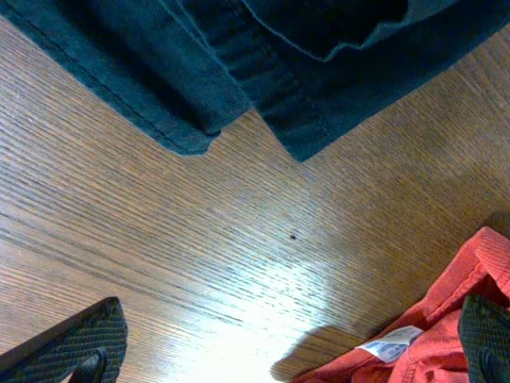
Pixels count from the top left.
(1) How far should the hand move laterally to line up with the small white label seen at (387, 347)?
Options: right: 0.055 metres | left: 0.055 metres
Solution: right: 0.055 metres
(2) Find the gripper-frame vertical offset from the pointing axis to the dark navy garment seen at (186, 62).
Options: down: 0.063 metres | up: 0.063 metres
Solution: up: 0.063 metres
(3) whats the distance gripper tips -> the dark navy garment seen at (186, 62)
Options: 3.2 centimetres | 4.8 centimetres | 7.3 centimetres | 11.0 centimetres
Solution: 7.3 centimetres
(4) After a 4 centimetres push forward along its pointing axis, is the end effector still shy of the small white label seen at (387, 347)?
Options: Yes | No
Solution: Yes
